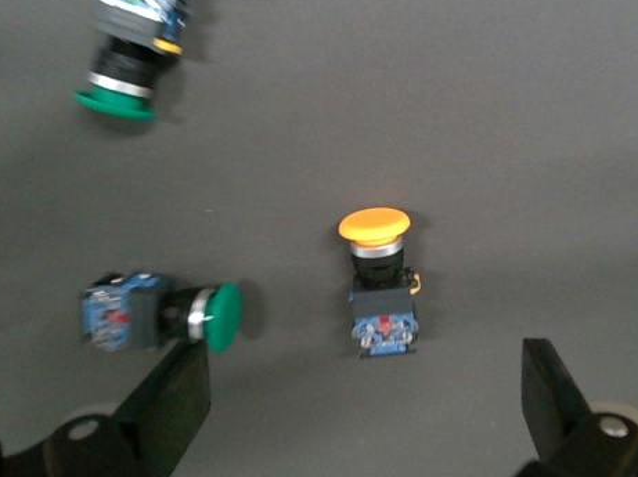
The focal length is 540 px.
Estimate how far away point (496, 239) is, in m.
0.323
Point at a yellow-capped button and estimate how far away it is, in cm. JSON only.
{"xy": [378, 226], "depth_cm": 29.1}
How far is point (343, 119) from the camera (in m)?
0.307
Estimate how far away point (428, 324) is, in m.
0.332
